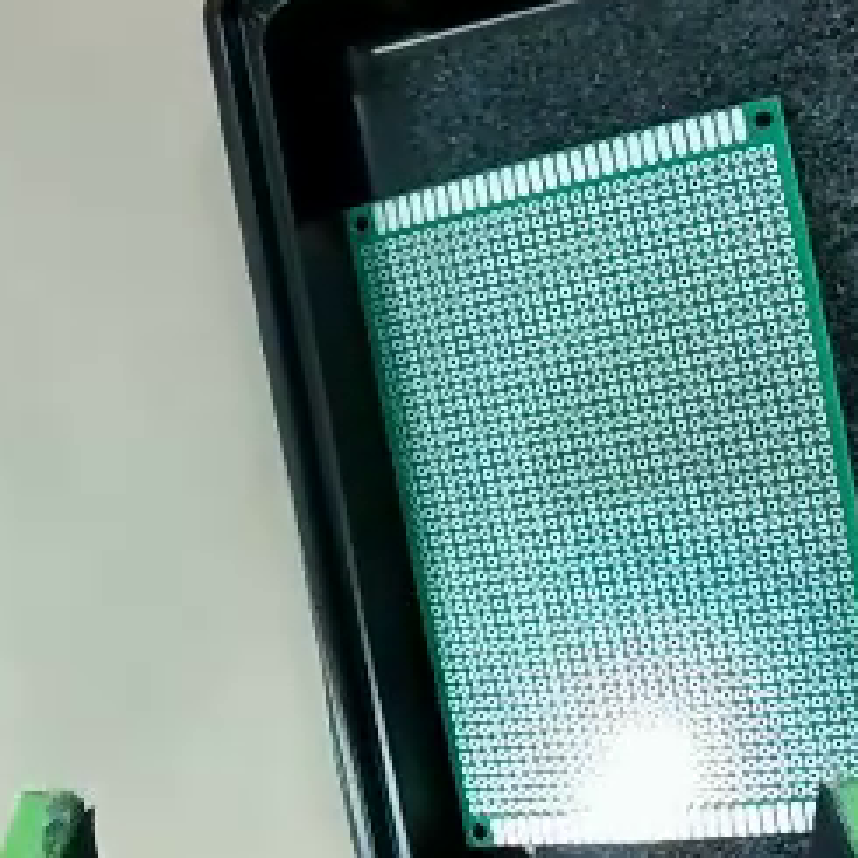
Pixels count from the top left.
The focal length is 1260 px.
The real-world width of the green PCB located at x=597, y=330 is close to 78 mm.
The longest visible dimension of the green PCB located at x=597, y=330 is 121 mm.
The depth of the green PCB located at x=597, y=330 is 210 mm.
